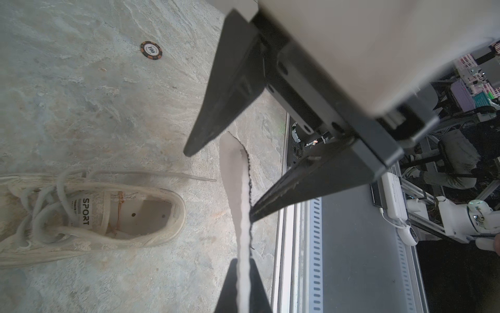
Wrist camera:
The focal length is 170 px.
Question: does the poker chip fall within 0.81 m of gripper tips
Reply YES or NO.
Answer: YES

Question: How deep is the shoe at pixel [66, 216] relative to the fingertips, in the gripper's pointing direction? Answer in metres. A rough figure will do. Leave out the unit.
Answer: 0.07

Question: Tell me whether the shoe at pixel [66, 216] is left or right of the end effector.
Answer: left

